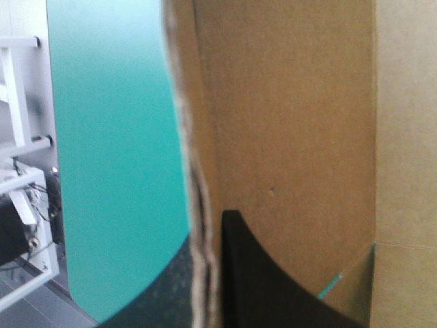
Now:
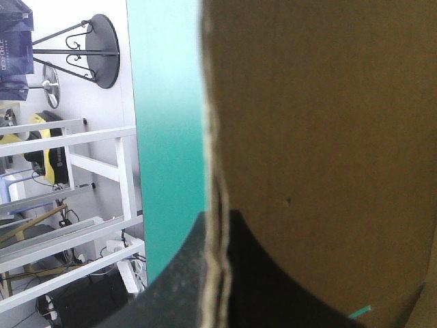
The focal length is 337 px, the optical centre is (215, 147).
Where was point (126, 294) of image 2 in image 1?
[22, 226]
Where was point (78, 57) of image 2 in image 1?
out of view
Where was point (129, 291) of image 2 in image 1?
[25, 223]
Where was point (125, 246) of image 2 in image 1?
[19, 175]
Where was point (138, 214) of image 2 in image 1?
[33, 140]
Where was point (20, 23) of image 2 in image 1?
out of view
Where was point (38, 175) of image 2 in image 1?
out of view
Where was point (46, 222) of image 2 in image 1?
out of view
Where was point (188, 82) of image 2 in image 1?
out of view
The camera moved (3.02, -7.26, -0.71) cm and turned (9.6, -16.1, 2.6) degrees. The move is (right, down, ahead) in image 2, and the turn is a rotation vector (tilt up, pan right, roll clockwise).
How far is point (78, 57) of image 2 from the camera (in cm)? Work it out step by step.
Match in image 1: out of view, so can't triangulate
Depth by eye ~ 238.2 cm
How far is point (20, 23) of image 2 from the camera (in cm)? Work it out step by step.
Match in image 1: out of view, so can't triangulate
Depth by eye ~ 209.6 cm
